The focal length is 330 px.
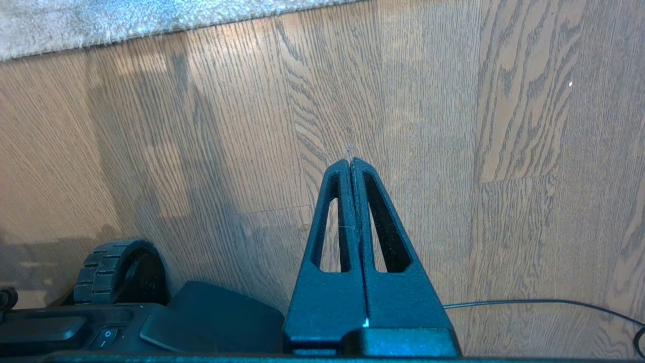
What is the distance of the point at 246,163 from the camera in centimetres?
48.0

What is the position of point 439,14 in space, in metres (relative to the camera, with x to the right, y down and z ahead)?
(0.140, -0.207, 0.392)

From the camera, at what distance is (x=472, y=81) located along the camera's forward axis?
42.4 cm

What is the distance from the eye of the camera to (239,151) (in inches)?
18.59

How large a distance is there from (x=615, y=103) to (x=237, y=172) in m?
0.54

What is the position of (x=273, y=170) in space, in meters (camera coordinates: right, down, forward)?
(-0.075, -0.022, 0.483)

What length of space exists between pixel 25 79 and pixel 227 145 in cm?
27.5

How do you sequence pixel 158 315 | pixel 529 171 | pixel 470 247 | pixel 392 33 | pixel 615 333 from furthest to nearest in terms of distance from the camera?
pixel 615 333, pixel 470 247, pixel 529 171, pixel 392 33, pixel 158 315

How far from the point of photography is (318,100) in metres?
0.44

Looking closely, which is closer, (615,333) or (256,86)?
(256,86)

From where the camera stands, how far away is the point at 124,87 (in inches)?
17.17

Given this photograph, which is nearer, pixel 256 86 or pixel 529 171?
pixel 256 86

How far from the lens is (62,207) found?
1.692 feet

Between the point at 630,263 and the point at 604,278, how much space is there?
46 millimetres

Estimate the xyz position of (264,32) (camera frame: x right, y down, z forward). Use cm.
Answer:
(-7.4, -19.1, 40.5)

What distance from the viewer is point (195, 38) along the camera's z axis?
409 mm

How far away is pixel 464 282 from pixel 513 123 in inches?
11.03

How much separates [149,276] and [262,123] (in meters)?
0.30

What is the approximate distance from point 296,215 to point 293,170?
7.7cm

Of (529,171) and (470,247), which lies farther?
(470,247)

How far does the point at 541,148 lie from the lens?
462 millimetres

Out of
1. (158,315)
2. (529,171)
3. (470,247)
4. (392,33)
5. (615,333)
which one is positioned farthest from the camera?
(615,333)

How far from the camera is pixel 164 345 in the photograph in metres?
0.34
